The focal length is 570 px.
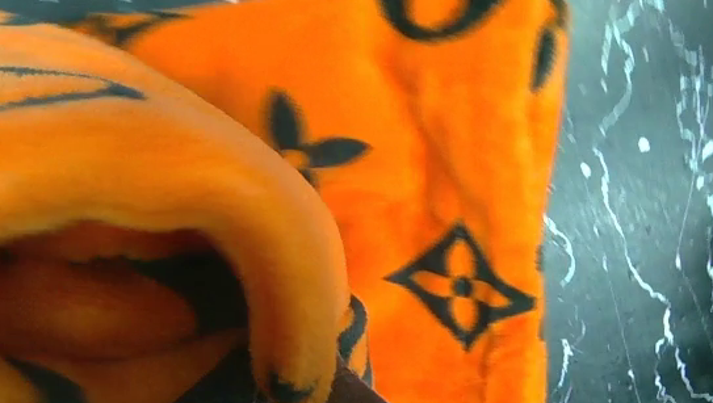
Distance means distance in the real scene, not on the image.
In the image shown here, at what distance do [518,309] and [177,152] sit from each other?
194mm

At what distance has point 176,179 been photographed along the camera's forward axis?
83 mm

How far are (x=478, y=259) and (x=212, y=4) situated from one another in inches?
6.54

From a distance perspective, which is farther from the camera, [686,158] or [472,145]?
[686,158]

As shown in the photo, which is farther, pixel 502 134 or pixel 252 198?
pixel 502 134

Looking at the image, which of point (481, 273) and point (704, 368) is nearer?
point (481, 273)

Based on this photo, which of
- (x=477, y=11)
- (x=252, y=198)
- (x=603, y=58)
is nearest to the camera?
(x=252, y=198)

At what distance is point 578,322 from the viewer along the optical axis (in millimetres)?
295

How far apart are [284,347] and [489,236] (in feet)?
0.54

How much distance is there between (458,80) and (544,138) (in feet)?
0.15

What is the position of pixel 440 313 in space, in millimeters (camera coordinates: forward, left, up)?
(252, -37, -49)

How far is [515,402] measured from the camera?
247mm

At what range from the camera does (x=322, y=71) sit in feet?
0.75

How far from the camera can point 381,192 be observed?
244 millimetres

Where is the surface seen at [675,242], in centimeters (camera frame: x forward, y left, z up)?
(28.4, -15.1, -2.0)

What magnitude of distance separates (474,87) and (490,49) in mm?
16

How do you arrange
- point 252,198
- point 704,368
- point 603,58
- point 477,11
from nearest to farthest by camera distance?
point 252,198, point 477,11, point 603,58, point 704,368

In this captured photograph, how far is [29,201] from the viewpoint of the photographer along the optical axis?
0.08 meters

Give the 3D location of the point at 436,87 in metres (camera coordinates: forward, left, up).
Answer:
(0.231, -0.031, 0.044)

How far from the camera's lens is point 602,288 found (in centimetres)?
29.1

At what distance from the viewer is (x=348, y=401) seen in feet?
0.28

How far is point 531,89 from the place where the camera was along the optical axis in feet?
0.79
